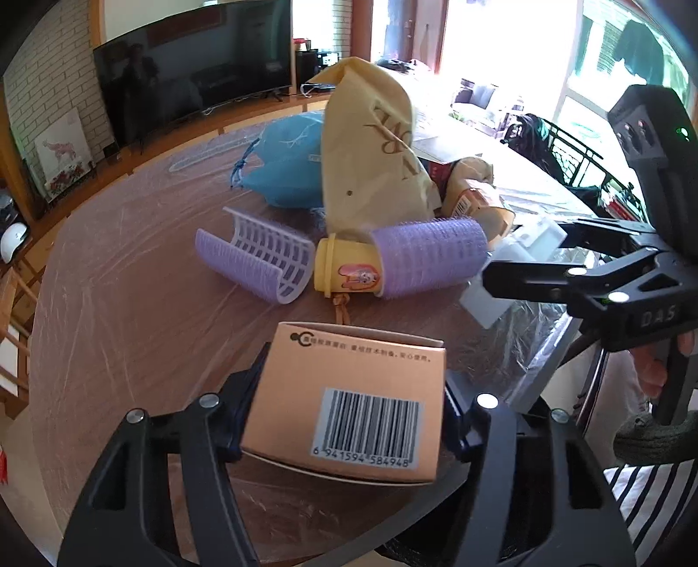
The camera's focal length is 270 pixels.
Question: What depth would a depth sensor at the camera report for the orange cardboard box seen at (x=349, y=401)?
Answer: roughly 0.077 m

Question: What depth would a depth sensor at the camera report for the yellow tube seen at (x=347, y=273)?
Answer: roughly 0.140 m

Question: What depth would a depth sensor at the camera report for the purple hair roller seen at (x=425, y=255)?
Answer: roughly 0.137 m

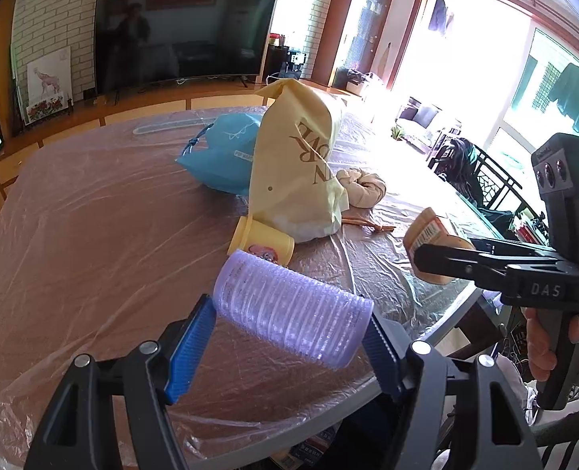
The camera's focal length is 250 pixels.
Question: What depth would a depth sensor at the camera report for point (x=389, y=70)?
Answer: roughly 1.947 m

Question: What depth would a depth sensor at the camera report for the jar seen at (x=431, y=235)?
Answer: roughly 0.144 m

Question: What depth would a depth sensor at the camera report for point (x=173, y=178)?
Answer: roughly 0.226 m

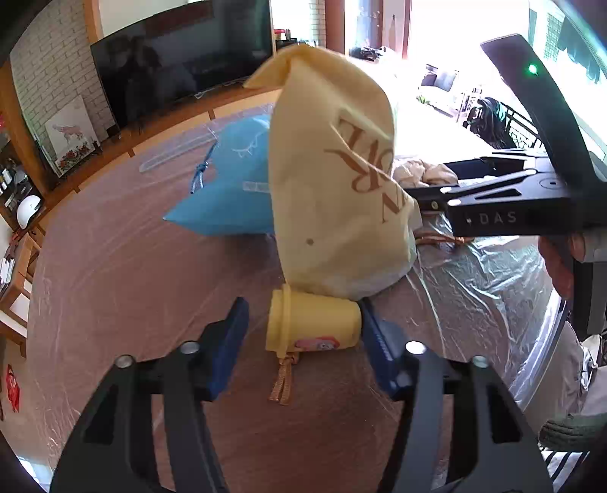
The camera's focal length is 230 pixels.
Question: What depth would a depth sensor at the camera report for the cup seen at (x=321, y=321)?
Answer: roughly 0.096 m

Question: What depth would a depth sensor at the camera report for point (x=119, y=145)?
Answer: roughly 1.045 m

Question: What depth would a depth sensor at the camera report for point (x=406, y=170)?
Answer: roughly 0.166 m

